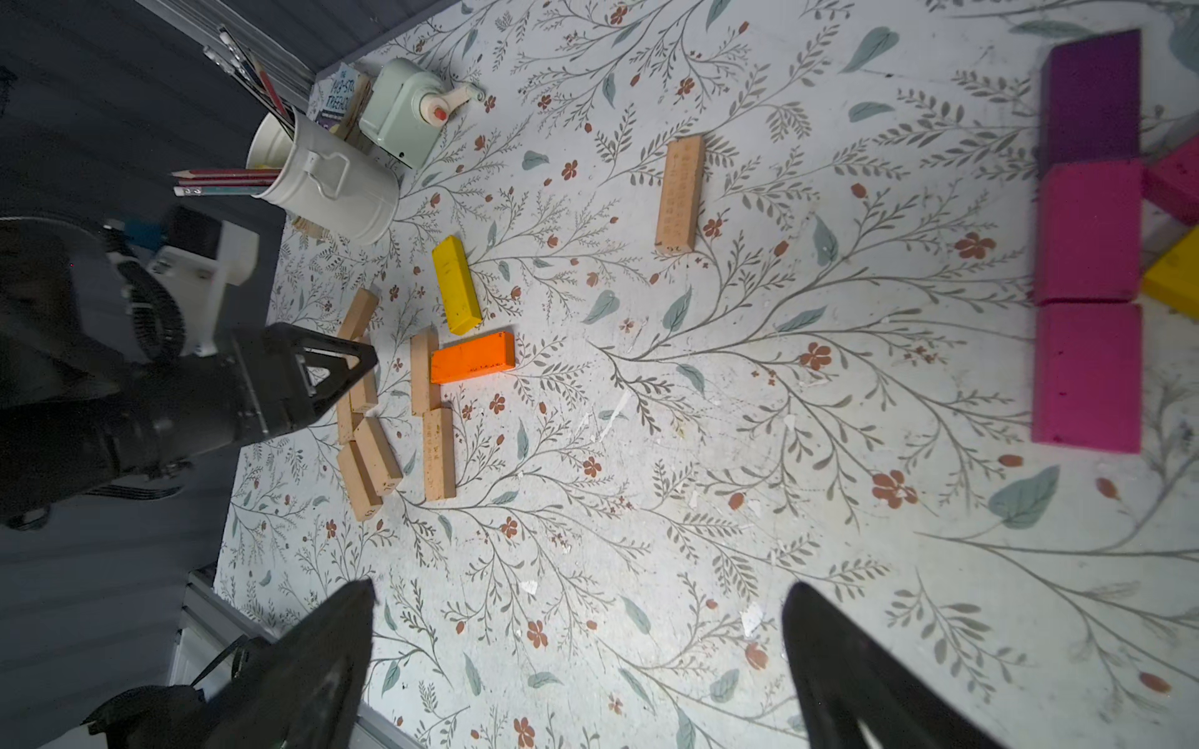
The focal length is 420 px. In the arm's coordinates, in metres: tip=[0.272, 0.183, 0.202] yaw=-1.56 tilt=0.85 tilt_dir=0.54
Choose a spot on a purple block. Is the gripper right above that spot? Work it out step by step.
Purple block: pixel (1076, 60)
Spot straight below the gripper: (740, 527)
Error right in the picture ≈ 0.175 m
Error up in the picture ≈ 0.212 m
Picture right, in the arm's axes = (cos(yaw), sin(yaw)) = (cos(-1.56), sin(-1.56)) = (0.011, -1.000)
Picture up, in the arm's axes = (-sin(yaw), cos(yaw)) = (1.000, 0.011)
Move = error right * picture right + error up * picture up = 0.175 * (0.011, -1.000) + 0.212 * (1.000, 0.011) = (0.214, -0.173) m
Target = tip + move = (0.272, 0.183) + (0.214, -0.173) = (0.486, 0.010) m
Distance to move = sqrt(0.214^2 + (-0.173)^2) = 0.275 m
Lined up (within 0.02 m)? 0.275 >= 0.02, so no
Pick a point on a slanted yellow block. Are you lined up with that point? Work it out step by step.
Slanted yellow block: pixel (464, 316)
Spot straight below the gripper: (740, 527)
Error right in the picture ≈ -0.223 m
Error up in the picture ≈ 0.160 m
Picture right, in the arm's axes = (cos(yaw), sin(yaw)) = (cos(-1.56), sin(-1.56)) = (0.011, -1.000)
Picture up, in the arm's axes = (-sin(yaw), cos(yaw)) = (1.000, 0.011)
Move = error right * picture right + error up * picture up = -0.223 * (0.011, -1.000) + 0.160 * (1.000, 0.011) = (0.158, 0.225) m
Target = tip + move = (0.272, 0.183) + (0.158, 0.225) = (0.430, 0.408) m
Distance to move = sqrt(0.158^2 + 0.225^2) = 0.275 m
Lined up (within 0.02 m)? 0.275 >= 0.02, so no
